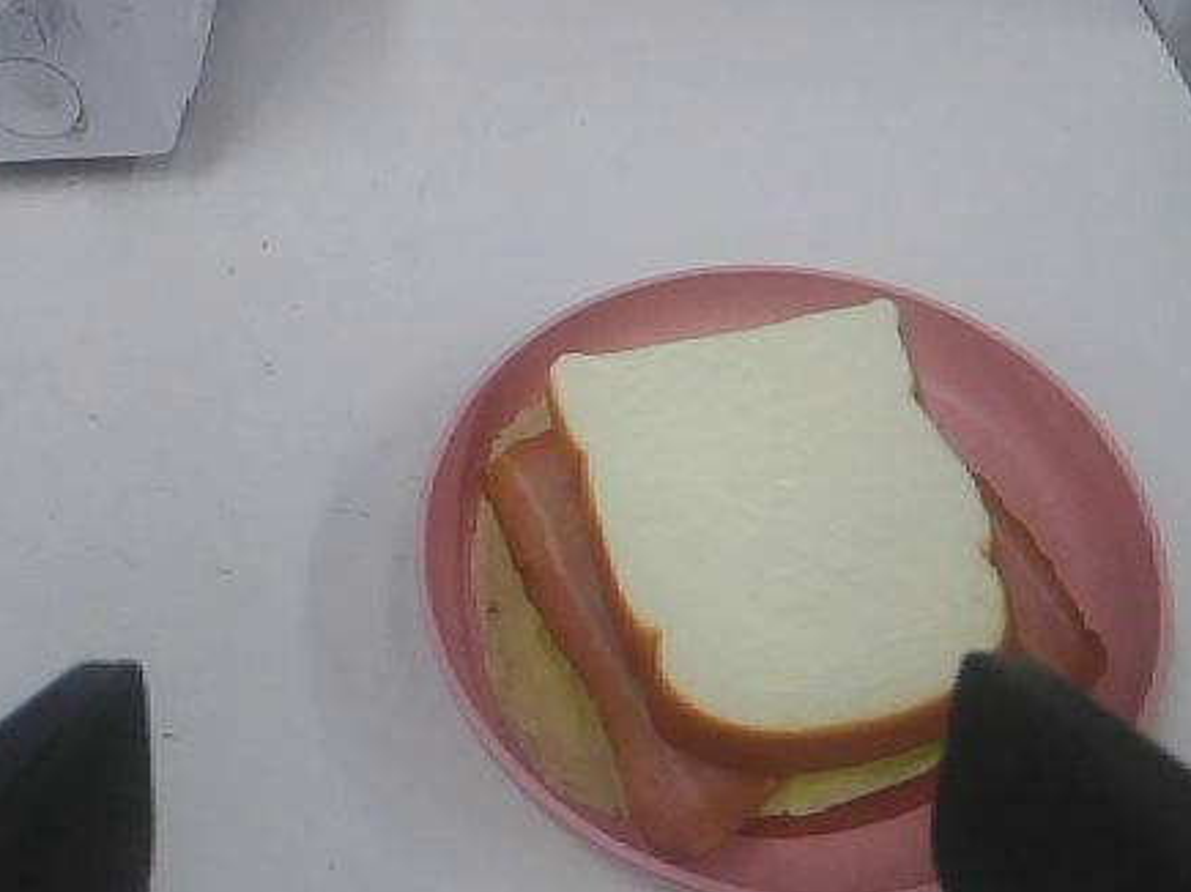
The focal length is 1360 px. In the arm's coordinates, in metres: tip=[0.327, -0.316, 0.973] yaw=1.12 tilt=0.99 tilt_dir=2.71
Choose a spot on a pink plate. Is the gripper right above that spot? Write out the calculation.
Pink plate: at (1022, 428)
Spot straight below the gripper: below the picture
Gap right in the picture ≈ 0.147 m
Gap up in the picture ≈ 0.194 m
Picture right, in the arm's axes = (cos(yaw), sin(yaw)) = (cos(1.12), sin(1.12)) = (0.436, 0.900)
Picture up, in the arm's axes = (-sin(yaw), cos(yaw)) = (-0.900, 0.436)
Move = gap right · picture right + gap up · picture up = 0.147 · (0.436, 0.900) + 0.194 · (-0.900, 0.436) = (-0.111, 0.217) m
Target = tip + move = (0.327, -0.316) + (-0.111, 0.217) = (0.216, -0.099) m
Length of the move = √((-0.111)² + 0.217²) = 0.244 m
Lined up (within 0.02 m)? 0.244 ≥ 0.02, so no
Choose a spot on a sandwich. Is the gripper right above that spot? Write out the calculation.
Sandwich: at (743, 562)
Spot straight below the gripper: below the picture
Gap right in the picture ≈ 0.052 m
Gap up in the picture ≈ 0.129 m
Picture right, in the arm's axes = (cos(yaw), sin(yaw)) = (cos(1.12), sin(1.12)) = (0.436, 0.900)
Picture up, in the arm's axes = (-sin(yaw), cos(yaw)) = (-0.900, 0.436)
Move = gap right · picture right + gap up · picture up = 0.052 · (0.436, 0.900) + 0.129 · (-0.900, 0.436) = (-0.093, 0.103) m
Target = tip + move = (0.327, -0.316) + (-0.093, 0.103) = (0.234, -0.213) m
Length of the move = √((-0.093)² + 0.103²) = 0.139 m
Lined up (within 0.02 m)? 0.139 ≥ 0.02, so no
